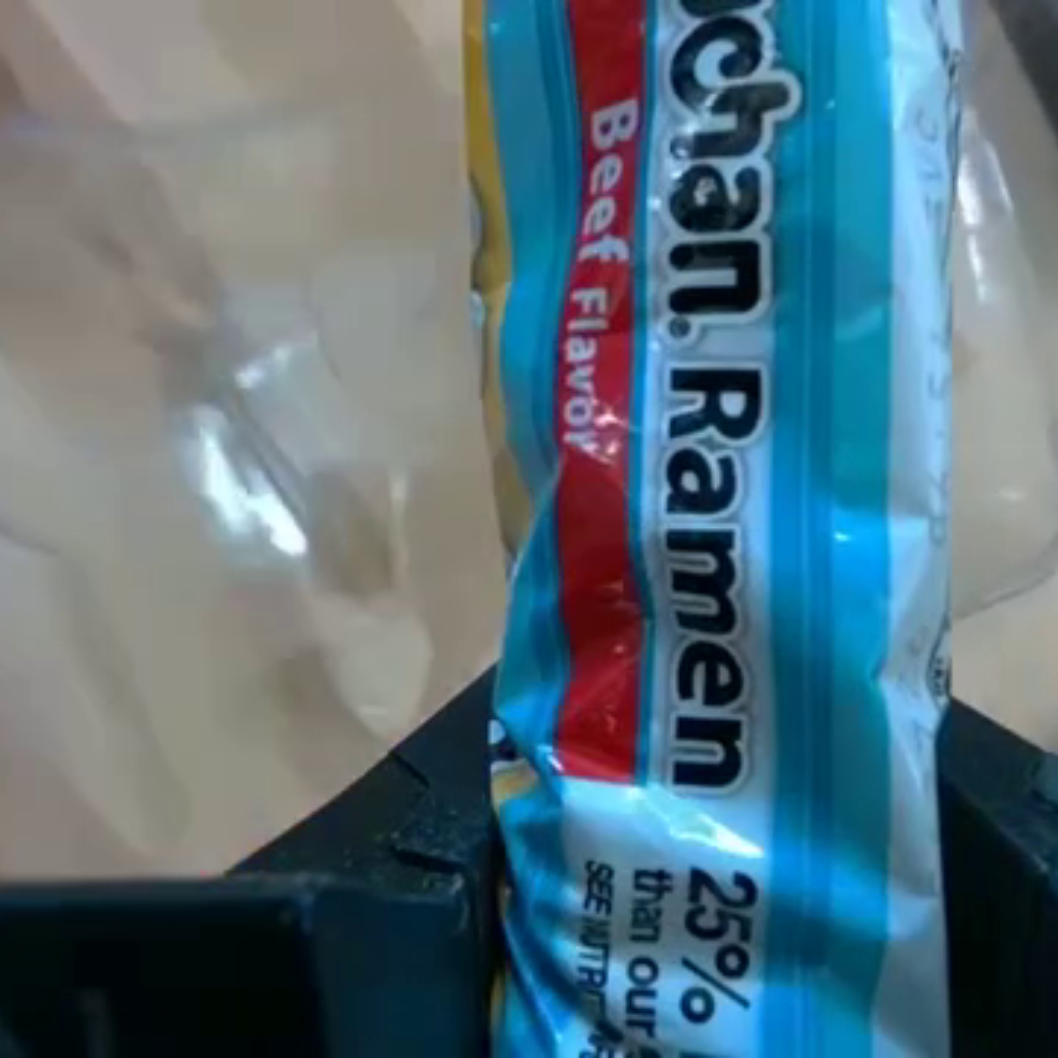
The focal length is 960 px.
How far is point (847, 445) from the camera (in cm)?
6.2
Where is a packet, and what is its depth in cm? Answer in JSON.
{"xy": [718, 133], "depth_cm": 6.4}
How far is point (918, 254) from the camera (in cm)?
6.3
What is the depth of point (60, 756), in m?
0.247
